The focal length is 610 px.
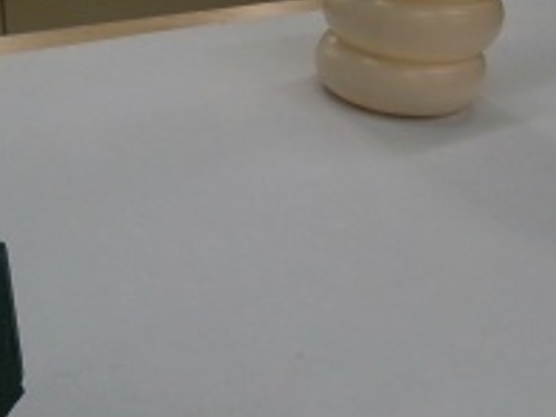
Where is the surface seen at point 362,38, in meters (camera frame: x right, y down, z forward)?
(0.046, -0.093, 0.344)

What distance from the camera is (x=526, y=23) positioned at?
56.0 centimetres

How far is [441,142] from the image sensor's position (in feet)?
1.126

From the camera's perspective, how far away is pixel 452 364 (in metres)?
0.199

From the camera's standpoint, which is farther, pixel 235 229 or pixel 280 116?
pixel 280 116

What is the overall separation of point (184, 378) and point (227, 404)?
0.016 m

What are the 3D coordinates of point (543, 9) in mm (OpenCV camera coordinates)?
(251, -188, 604)

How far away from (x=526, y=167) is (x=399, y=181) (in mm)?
76

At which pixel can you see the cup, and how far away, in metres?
[419,12], 0.329 metres

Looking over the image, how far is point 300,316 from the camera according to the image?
21.2cm

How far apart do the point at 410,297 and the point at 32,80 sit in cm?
26.6

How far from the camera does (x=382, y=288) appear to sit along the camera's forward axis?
0.751 feet

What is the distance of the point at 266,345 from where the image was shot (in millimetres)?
198

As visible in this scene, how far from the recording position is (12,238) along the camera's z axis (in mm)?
235

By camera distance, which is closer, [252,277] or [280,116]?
[252,277]

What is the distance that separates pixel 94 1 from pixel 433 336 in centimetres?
155.5

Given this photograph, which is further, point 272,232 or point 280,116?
point 280,116

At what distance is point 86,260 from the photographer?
22.7 cm
